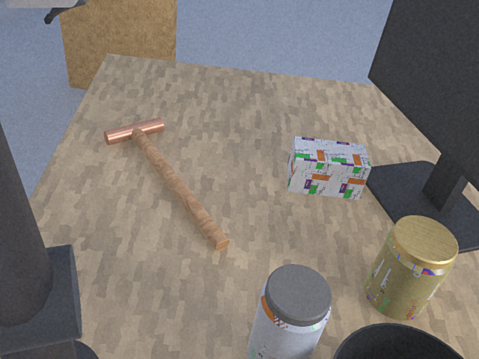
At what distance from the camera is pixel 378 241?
0.738 metres

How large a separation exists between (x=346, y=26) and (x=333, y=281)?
2745 mm

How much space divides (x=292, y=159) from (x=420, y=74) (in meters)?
0.264

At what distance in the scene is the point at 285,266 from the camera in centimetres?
49.8

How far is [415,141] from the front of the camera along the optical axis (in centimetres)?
96.8

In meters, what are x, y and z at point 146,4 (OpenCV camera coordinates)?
(-0.380, -0.716, 1.860)

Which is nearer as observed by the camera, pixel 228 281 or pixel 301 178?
pixel 228 281

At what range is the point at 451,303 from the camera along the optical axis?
66.3cm

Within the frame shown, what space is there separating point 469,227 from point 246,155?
0.408 metres

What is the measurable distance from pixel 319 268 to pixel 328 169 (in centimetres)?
17.3

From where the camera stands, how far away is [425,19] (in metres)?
0.758

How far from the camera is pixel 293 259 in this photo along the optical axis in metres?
0.691

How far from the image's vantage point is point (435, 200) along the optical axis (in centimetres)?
79.8

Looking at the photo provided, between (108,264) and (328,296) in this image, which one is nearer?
(328,296)

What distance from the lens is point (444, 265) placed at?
1.810 feet

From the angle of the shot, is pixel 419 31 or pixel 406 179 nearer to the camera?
pixel 419 31

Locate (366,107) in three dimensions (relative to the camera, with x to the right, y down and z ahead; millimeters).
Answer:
(293, -167, 1051)
